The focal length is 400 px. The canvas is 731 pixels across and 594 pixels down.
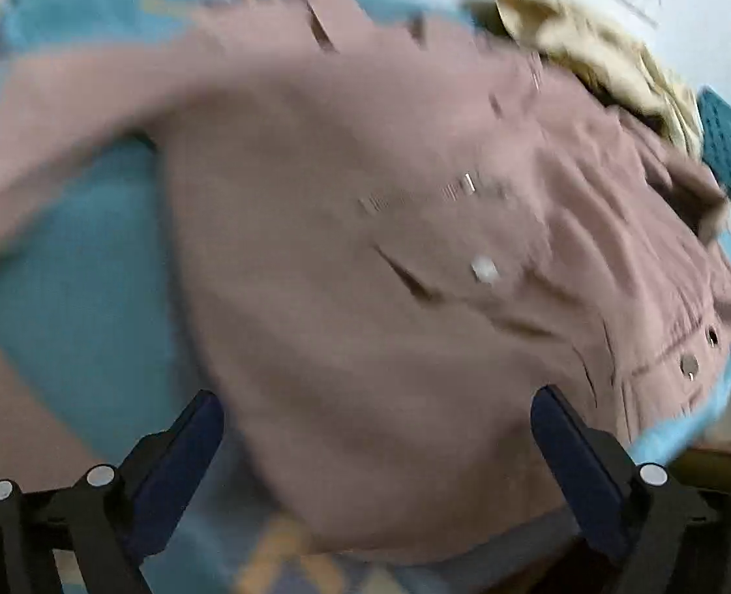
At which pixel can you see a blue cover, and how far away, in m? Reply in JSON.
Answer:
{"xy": [68, 277], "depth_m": 0.151}

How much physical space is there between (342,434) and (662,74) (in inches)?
25.43

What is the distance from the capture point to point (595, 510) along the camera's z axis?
0.228 feet

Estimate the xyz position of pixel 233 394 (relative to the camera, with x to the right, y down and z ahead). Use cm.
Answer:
(-4.8, 3.6, 13.8)

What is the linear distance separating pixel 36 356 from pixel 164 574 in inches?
4.04

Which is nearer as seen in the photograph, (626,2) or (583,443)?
(583,443)

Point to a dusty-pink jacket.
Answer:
(374, 199)

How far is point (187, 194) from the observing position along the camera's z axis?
0.598ft

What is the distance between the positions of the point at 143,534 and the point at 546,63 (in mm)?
558

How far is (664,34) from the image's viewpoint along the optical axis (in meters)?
0.49

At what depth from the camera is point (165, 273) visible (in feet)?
0.55

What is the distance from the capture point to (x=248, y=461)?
13.5 cm

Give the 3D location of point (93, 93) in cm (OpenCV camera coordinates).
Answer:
(-16.9, -12.2, 18.0)

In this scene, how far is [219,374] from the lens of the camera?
14.1 cm

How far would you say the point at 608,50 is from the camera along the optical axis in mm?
390

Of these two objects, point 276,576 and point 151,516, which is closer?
point 151,516

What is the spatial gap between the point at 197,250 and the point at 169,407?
70mm

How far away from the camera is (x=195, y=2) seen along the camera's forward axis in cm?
32.6

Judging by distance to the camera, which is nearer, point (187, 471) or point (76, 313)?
point (187, 471)
